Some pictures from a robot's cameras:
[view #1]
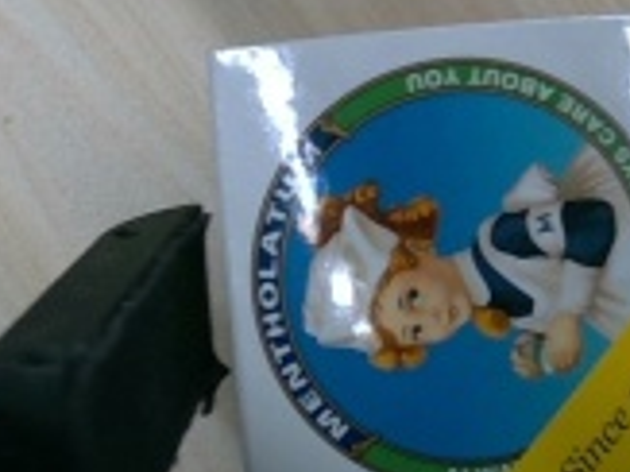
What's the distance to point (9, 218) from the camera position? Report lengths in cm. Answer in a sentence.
The camera is 14.1 centimeters from point (9, 218).
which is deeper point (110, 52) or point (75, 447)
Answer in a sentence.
It would be point (110, 52).
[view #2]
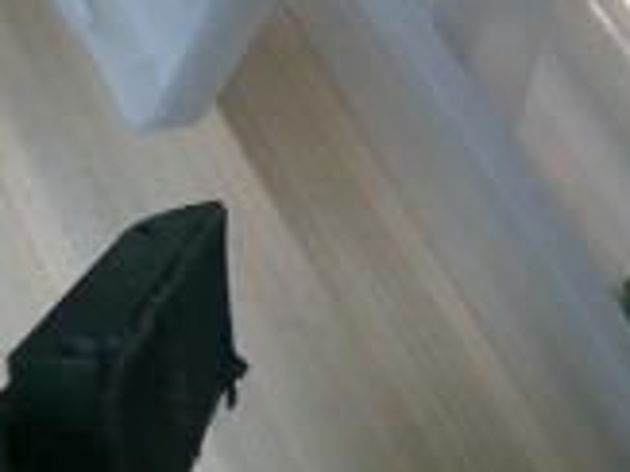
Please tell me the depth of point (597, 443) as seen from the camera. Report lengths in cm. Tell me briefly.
17.1 centimeters.
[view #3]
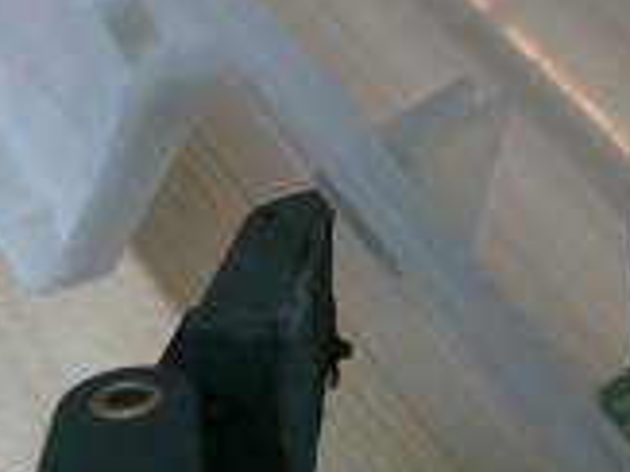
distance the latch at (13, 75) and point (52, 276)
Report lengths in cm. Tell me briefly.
3.1 centimeters or so.
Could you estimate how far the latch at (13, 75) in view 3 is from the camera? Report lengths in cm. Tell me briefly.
Estimated at 12.7 centimeters.
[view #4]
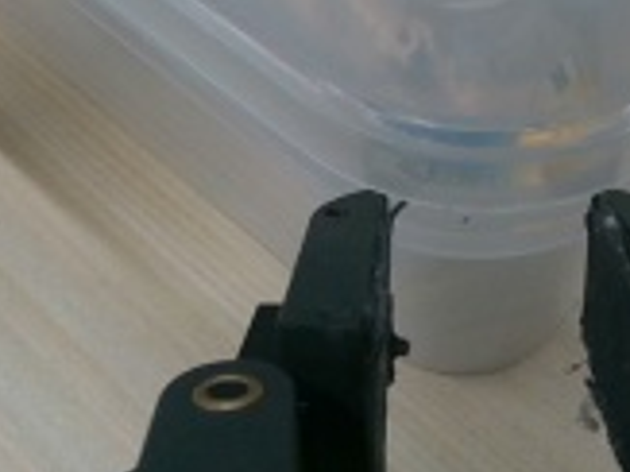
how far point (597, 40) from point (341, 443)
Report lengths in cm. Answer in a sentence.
It comes to 18.7 centimeters.
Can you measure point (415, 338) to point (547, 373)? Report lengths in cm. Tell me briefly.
3.4 centimeters or so.
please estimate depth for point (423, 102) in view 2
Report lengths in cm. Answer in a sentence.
Point (423, 102) in view 2 sits about 19.4 centimeters away.
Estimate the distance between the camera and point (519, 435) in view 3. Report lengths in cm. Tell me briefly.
Roughly 16.3 centimeters.
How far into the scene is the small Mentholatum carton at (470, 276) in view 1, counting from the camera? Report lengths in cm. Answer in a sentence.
I'd estimate 7.3 centimeters.
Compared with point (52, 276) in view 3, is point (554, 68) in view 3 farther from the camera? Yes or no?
yes
